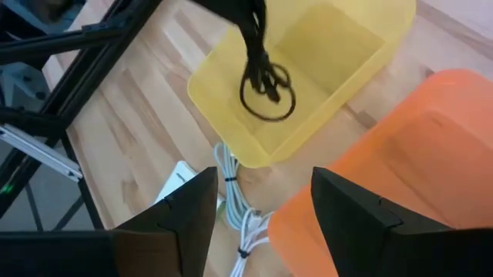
**Question:** In relation to the white charger block at (183, 173), is the yellow bin at (333, 38) right or left in the image?
**Answer:** right

**Question:** Starting at the yellow bin at (333, 38) in the picture, would you move down or up to reach the white charger block at (183, 173)?
**Answer:** down

